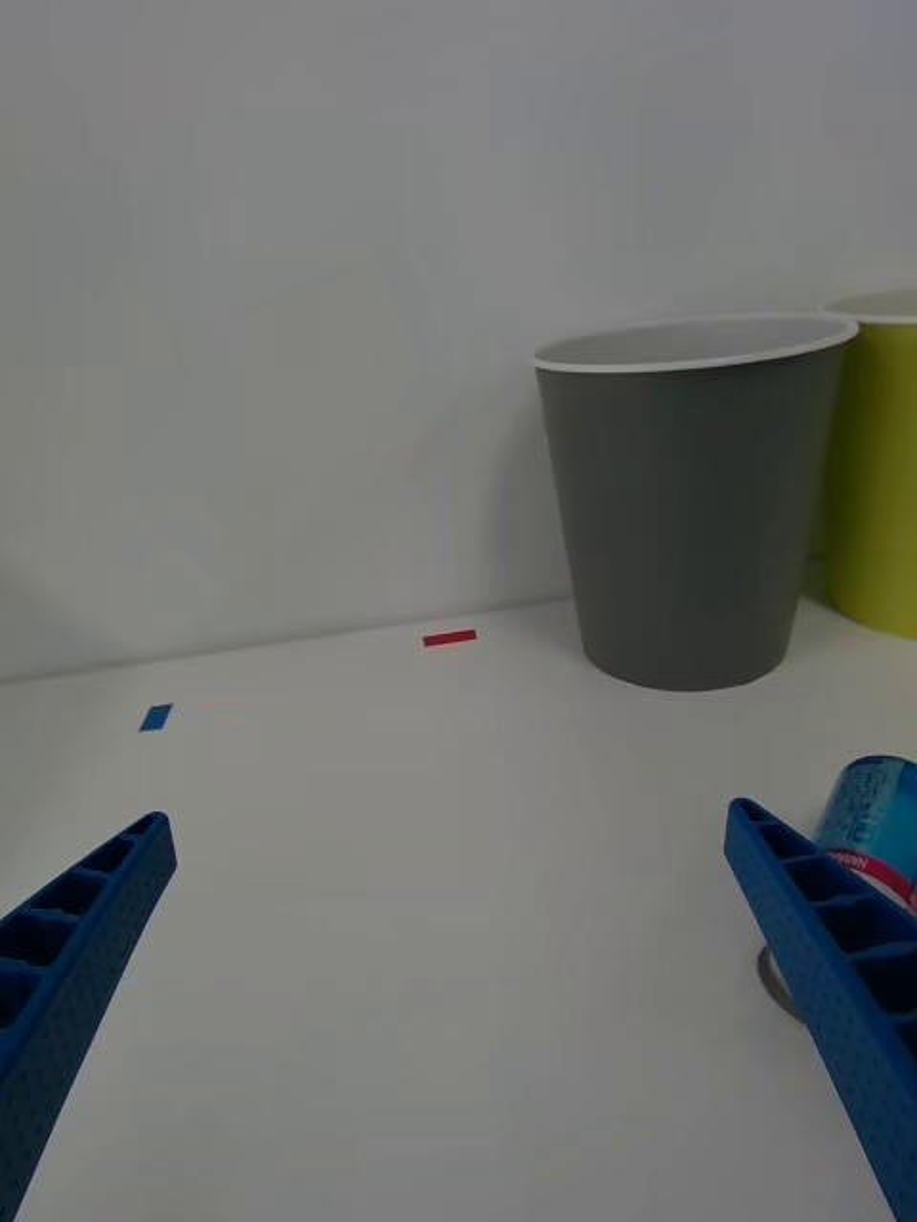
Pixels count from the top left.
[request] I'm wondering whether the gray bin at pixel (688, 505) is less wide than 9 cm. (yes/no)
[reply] No
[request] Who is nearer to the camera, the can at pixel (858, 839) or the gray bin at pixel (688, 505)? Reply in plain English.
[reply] When the can at pixel (858, 839) and the gray bin at pixel (688, 505) are compared by distance to the camera, the closer is the can.
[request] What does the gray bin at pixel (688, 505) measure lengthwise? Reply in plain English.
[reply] The longest side of the gray bin at pixel (688, 505) is approximately 28.2 cm.
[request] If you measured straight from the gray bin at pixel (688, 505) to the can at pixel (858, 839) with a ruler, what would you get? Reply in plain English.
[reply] Straight-line distance, the gray bin at pixel (688, 505) to the can at pixel (858, 839): 21.6 cm.
